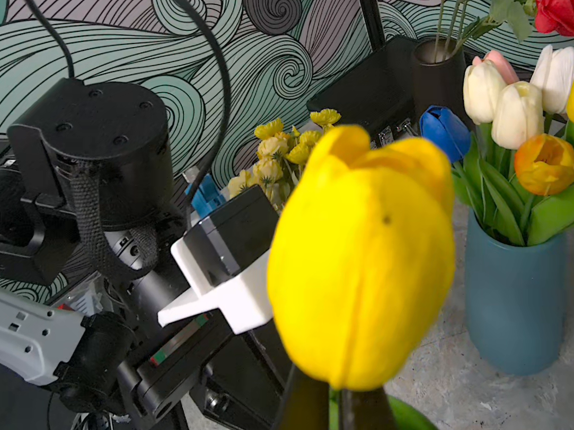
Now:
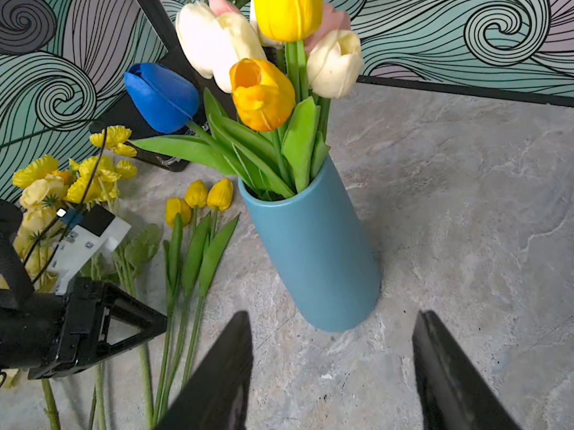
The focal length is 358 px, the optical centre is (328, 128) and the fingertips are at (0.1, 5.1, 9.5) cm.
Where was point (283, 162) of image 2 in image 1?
[528, 215]
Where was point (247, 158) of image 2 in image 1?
[493, 199]
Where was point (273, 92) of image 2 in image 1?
[569, 173]
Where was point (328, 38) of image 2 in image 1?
out of view
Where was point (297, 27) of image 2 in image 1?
out of view
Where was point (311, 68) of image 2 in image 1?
out of view
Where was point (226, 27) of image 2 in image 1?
[523, 96]
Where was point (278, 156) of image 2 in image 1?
[526, 209]
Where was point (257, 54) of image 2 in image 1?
[540, 122]
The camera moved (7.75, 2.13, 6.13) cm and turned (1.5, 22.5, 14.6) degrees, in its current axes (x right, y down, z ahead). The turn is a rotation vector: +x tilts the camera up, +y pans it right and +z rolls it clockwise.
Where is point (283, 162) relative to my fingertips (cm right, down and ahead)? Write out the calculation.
In image 1: (528, 215)
Lens distortion: small
With the camera's turn undone = (528, 215) rotated by (-1.5, -22.5, -14.6) degrees = (386, 183)
Disparity in x = 386 - 283 = 103 px
Pixels from centre = 386 - 328 = 58 px
Depth = (focal length · move right - pixels from centre · move ahead) / disparity = (358 · 7.75 - 58 · 6.13) / 103 = (2774.5 - 355.54) / 103 = 2418.96 / 103 = 23.5 cm
Right of the camera = (x - centre x) · depth / focal length = (283 - 328) · 23.5 / 358 = -3.0 cm
Down from the camera = (y - centre y) · depth / focal length = (162 - 128) · 23.5 / 358 = 2.2 cm
Offset = (right, down, depth) - fingertips = (-3.0, 2.2, 23.5) - (0.1, 5.1, 9.5) = (-3.1, -2.9, 14.0) cm
Between the fingers? no
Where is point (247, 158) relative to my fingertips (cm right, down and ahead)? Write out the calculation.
In image 1: (493, 199)
Lens distortion: small
With the camera's turn undone = (493, 199) rotated by (-1.5, -22.5, -14.6) degrees = (356, 178)
Disparity in x = 356 - 247 = 109 px
Pixels from centre = 356 - 328 = 28 px
Depth = (focal length · move right - pixels from centre · move ahead) / disparity = (358 · 7.75 - 28 · 6.13) / 109 = (2774.5 - 171.64) / 109 = 2602.86 / 109 = 23.9 cm
Right of the camera ≈ -5.4 cm
Down from the camera ≈ 1.8 cm
Offset = (right, down, depth) - fingertips = (-5.4, 1.8, 23.9) - (0.1, 5.1, 9.5) = (-5.5, -3.3, 14.4) cm
Between the fingers? no
